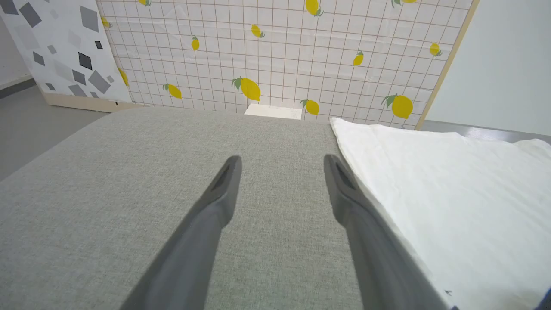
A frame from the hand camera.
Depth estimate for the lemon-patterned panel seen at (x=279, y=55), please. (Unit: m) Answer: 0.771 m
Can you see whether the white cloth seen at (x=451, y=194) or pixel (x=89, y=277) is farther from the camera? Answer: the white cloth seen at (x=451, y=194)
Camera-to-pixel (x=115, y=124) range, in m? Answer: 0.338 m
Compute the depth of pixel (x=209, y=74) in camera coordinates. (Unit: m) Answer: 0.854 m
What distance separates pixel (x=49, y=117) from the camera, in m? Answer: 1.014 m
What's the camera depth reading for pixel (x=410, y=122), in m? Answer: 0.838 m
